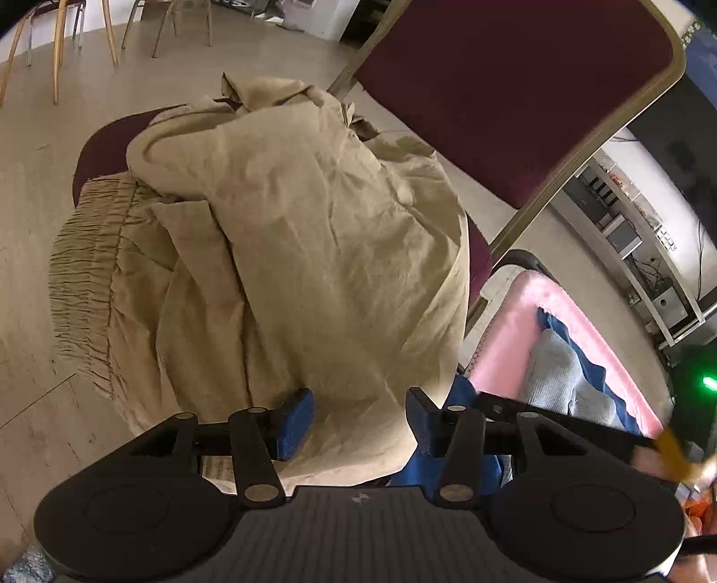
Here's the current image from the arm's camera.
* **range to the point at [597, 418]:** 35.6 cm
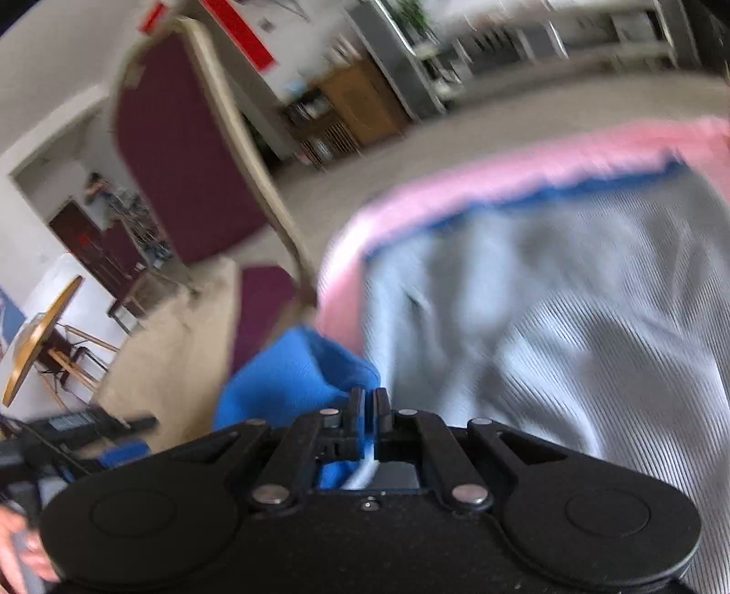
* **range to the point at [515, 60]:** 148.6 cm
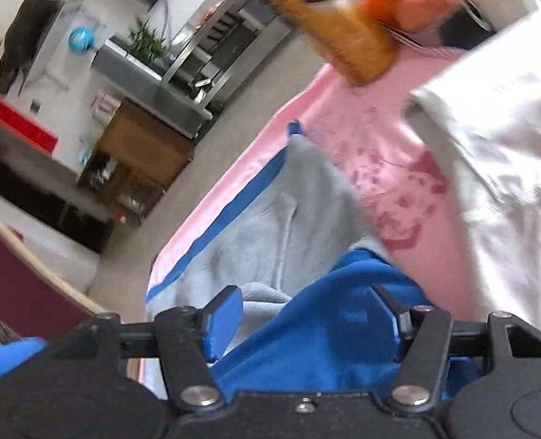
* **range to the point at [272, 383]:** 29.1 cm
